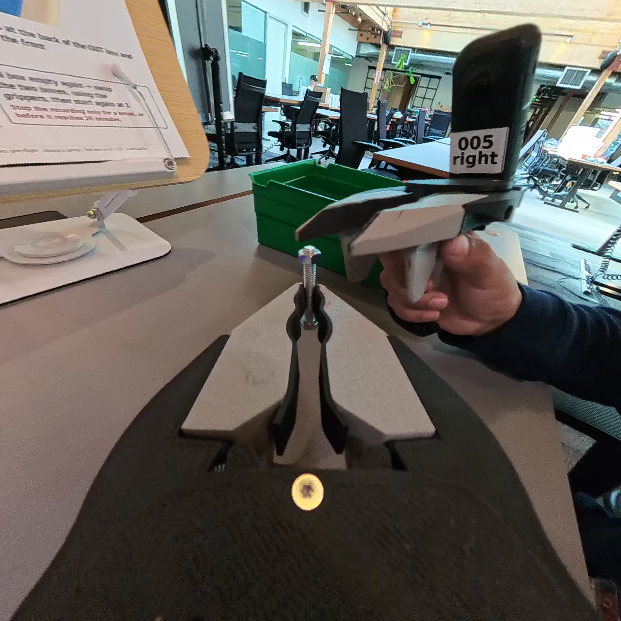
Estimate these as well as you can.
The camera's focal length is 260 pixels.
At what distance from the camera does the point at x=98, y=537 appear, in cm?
4.7
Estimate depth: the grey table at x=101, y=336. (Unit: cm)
23.8
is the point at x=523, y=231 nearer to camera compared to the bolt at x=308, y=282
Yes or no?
no
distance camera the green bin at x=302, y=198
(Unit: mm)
334
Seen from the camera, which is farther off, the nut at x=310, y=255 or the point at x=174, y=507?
nut at x=310, y=255
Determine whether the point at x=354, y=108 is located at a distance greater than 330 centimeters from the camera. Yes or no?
no
